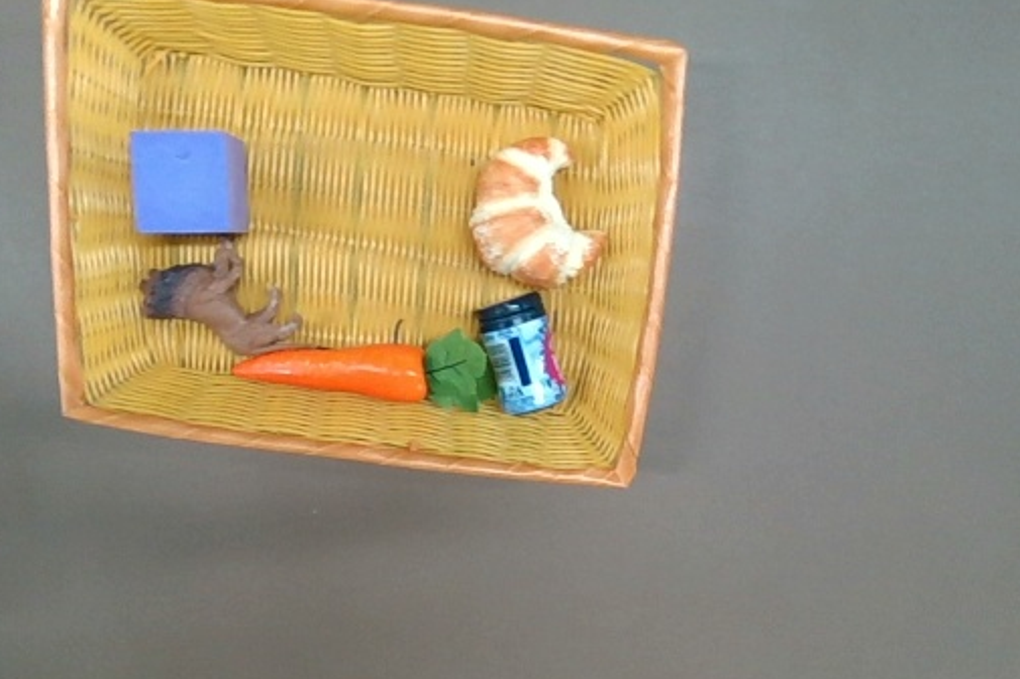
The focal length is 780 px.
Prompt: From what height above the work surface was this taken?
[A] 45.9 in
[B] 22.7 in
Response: B

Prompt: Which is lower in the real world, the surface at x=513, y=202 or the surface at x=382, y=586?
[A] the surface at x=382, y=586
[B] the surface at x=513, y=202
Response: A

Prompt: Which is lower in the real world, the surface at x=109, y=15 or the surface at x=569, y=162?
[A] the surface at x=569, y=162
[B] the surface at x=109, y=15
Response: A

